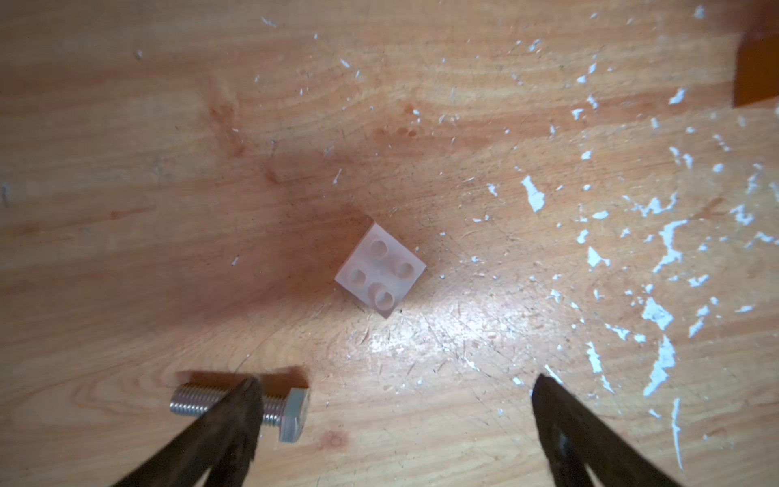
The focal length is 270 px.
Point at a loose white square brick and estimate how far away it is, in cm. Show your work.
Pixel: (380, 270)
Edges: (358, 299), (401, 243)
Apparent span = √((401 - 358)² + (299 - 243)²) = 71 px
Actual span ≈ 3.2 cm
Distance = focal length × actual span / apparent span = 270 × 3.2 / 71 = 12.2 cm
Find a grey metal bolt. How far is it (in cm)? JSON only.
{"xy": [291, 414], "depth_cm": 13.3}
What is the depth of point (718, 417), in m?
0.19
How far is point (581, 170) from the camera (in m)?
0.16
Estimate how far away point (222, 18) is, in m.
0.13
